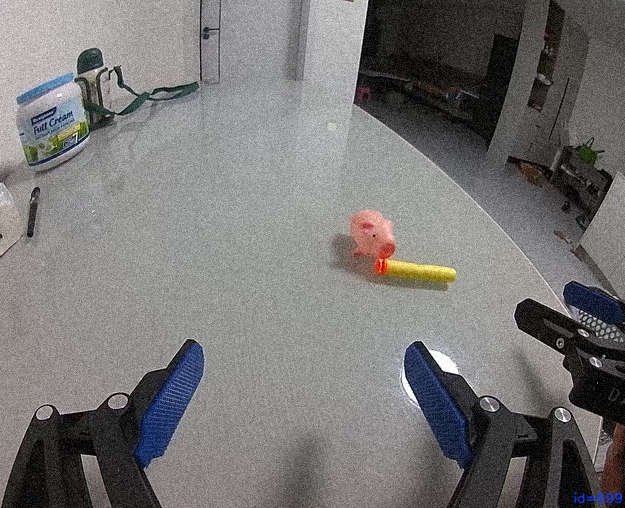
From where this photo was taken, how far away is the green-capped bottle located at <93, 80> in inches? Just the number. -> 15.7
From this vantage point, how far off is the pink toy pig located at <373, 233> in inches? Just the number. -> 8.5
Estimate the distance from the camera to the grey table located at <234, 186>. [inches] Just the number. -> 12.0
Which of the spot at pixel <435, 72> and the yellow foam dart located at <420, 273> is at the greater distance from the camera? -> spot at pixel <435, 72>
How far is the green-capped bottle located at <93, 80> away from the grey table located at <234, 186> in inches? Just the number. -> 19.7
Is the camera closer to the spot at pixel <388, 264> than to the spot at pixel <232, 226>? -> Yes.
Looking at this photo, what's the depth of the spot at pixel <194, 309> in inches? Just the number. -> 7.3
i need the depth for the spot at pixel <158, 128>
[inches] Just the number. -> 17.7
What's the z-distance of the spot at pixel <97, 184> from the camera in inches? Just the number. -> 11.7
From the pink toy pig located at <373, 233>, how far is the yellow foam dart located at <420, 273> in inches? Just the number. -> 2.0
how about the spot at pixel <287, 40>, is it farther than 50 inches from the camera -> Yes.
